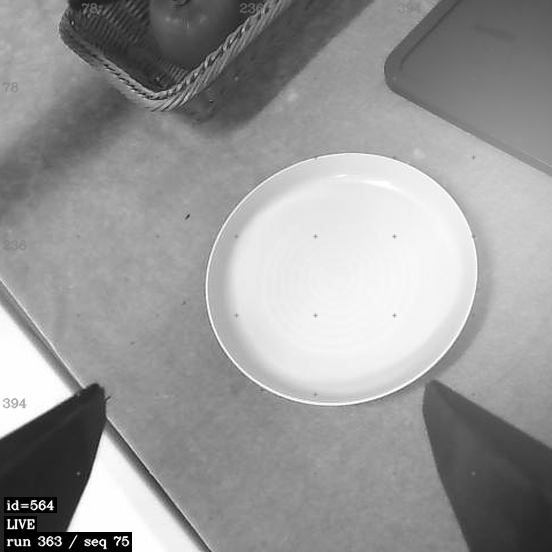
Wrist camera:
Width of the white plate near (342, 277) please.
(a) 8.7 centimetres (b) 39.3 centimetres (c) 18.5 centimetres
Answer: c
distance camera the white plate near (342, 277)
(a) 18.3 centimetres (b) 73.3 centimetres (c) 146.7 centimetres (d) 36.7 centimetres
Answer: d
